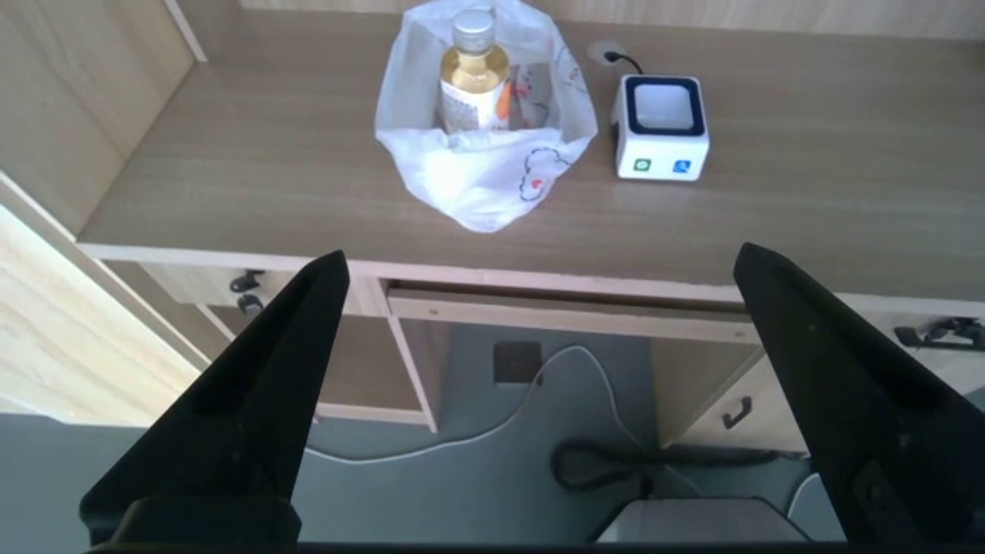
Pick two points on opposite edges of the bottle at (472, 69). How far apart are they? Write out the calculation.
Physical span ≈ 6.5 cm
Endpoints: (443, 71), (509, 68)
Span in pixels = √((509 - 443)² + (71 - 68)²) = 66 px
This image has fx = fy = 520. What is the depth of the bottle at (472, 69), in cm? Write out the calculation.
Distance = focal length · physical span / span in pixels = 520 · 6.5 / 66 = 51.2 cm
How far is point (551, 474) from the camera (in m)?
1.108
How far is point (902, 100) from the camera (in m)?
0.689
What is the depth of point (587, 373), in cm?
123.2
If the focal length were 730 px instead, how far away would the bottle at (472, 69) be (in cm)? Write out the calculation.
Distance = focal length · physical span / span in pixels = 730 · 6.5 / 66 = 71.9 cm
